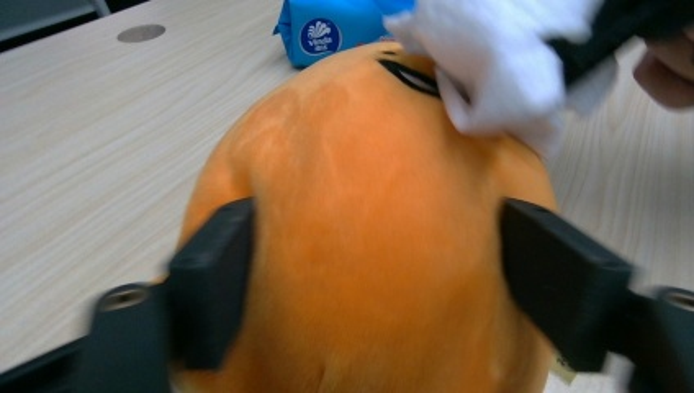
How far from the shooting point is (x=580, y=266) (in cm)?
6.6

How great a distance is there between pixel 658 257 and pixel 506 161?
147 millimetres

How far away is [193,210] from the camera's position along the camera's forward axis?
91mm

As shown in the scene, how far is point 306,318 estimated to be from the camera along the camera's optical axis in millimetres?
79

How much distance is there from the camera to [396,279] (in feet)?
0.260

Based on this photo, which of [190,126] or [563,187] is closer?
[563,187]

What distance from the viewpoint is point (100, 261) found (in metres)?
0.181

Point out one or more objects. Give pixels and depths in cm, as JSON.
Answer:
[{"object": "tissue", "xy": [500, 66], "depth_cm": 7.0}, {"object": "blue pack", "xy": [328, 28], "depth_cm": 27.7}, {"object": "plush toy", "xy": [360, 228], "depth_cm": 8.0}]

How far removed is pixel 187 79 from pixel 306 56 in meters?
0.108

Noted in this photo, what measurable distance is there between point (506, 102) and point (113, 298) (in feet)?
0.273

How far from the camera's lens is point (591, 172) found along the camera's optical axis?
0.711 feet

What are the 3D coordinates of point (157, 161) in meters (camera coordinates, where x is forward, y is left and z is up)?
(0.234, 0.125, 0.023)

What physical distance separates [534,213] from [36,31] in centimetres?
214.9

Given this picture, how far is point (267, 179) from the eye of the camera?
0.286 ft

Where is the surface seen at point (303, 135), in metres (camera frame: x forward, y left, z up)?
(0.089, 0.011, 0.015)

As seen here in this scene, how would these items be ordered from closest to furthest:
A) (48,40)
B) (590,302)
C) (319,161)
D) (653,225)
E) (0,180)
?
1. (590,302)
2. (319,161)
3. (653,225)
4. (0,180)
5. (48,40)

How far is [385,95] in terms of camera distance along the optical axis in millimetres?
90

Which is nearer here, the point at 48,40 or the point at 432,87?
the point at 432,87
